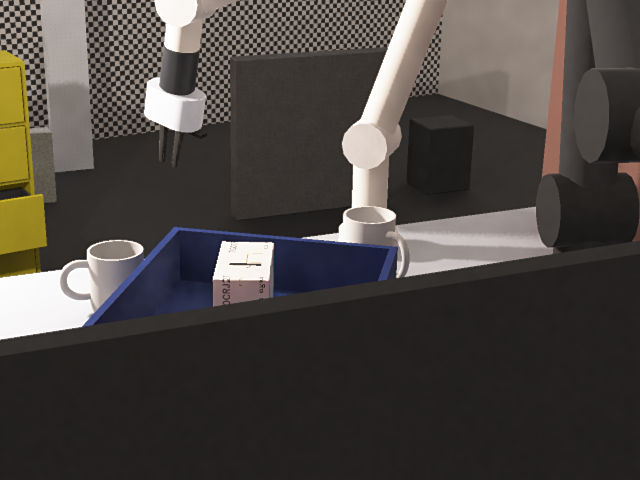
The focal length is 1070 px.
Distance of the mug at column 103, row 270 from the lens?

132 centimeters

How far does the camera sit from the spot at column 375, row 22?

540 centimeters

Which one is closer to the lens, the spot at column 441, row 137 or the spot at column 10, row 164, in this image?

the spot at column 10, row 164

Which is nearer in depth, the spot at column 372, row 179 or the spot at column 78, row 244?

the spot at column 372, row 179

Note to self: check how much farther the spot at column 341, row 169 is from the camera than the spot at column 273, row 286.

253 centimeters

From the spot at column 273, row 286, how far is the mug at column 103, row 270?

22 centimeters

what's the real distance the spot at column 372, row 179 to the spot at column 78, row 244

225 centimeters

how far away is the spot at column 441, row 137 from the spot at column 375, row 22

151 centimeters

